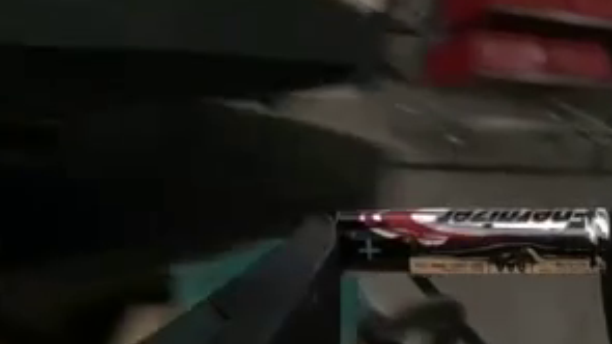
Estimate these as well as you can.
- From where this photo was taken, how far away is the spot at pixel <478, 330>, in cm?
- 214.2cm.
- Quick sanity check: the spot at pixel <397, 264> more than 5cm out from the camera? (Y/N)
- Y.
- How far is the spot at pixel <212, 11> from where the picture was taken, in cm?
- Close to 8.7cm.
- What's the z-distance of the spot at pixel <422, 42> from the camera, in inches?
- Somewhere near 146.0in.
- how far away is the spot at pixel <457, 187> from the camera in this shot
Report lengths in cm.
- I'd estimate 317.7cm.
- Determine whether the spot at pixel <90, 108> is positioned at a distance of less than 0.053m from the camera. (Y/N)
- N.
